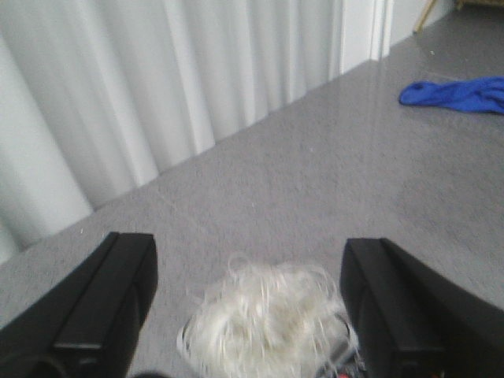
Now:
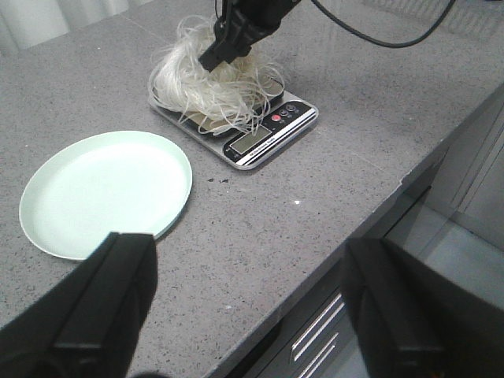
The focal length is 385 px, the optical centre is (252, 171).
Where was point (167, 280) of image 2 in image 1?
out of view
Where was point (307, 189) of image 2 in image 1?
out of view
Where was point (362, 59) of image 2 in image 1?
[436, 254]
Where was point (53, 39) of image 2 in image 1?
[74, 225]
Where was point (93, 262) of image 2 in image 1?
on the gripper
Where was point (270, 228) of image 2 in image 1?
out of view
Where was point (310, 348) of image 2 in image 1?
out of view
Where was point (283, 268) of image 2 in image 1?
out of view
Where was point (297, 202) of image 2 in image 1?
out of view
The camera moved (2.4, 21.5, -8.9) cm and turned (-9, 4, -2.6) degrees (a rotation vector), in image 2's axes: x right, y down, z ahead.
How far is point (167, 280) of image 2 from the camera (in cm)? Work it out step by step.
Match in image 1: out of view, so can't triangulate
Depth ≈ 36.8 cm
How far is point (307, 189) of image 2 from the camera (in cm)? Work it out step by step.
Match in image 1: out of view, so can't triangulate
Depth ≈ 43.8 cm
